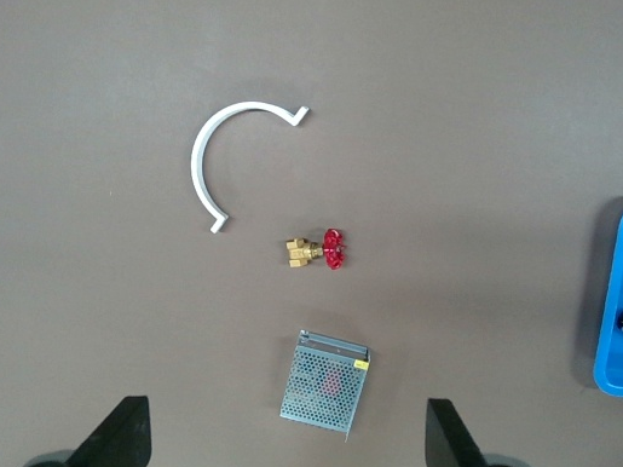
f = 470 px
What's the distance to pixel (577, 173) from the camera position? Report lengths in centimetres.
59.0 centimetres.

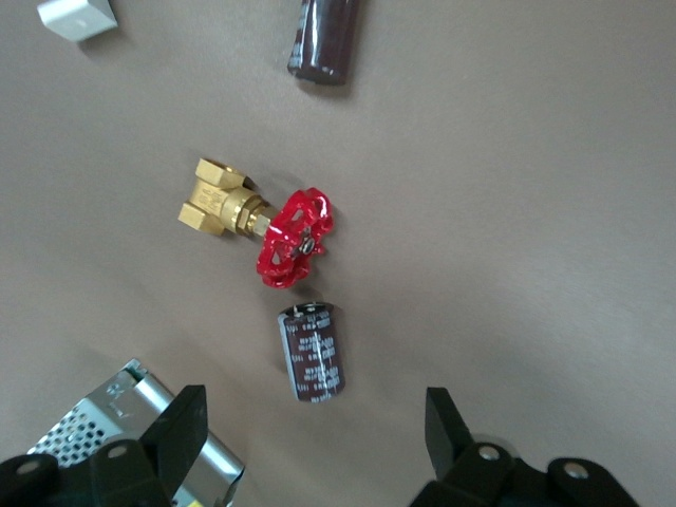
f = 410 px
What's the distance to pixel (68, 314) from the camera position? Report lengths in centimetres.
24.3 centimetres.

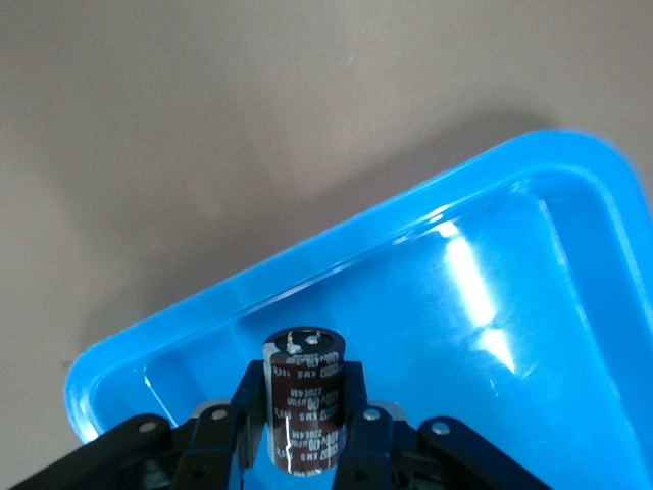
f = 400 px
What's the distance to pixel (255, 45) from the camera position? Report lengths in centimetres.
16.8 centimetres.

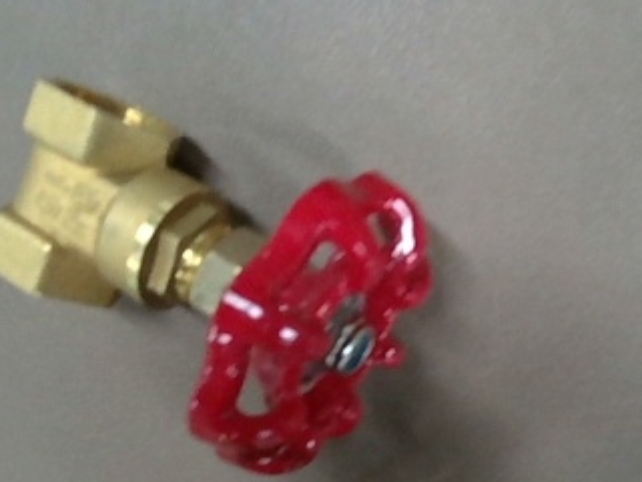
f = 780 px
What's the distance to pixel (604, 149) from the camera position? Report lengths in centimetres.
13.8 centimetres.

